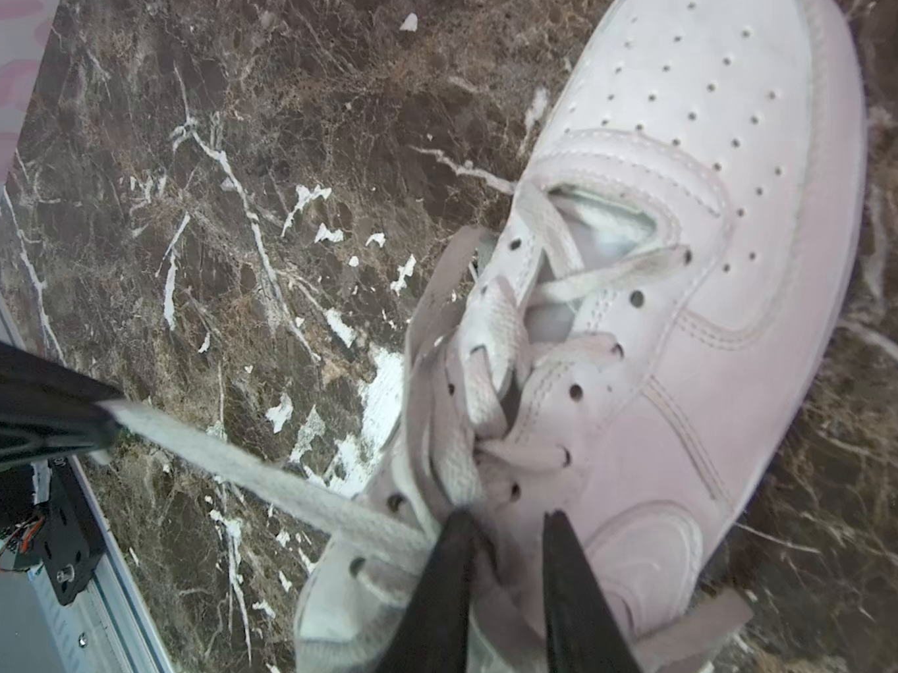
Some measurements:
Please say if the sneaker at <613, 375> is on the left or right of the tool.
right
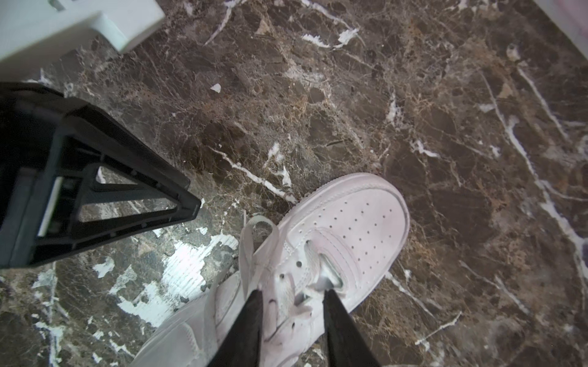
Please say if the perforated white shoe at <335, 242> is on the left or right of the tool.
right
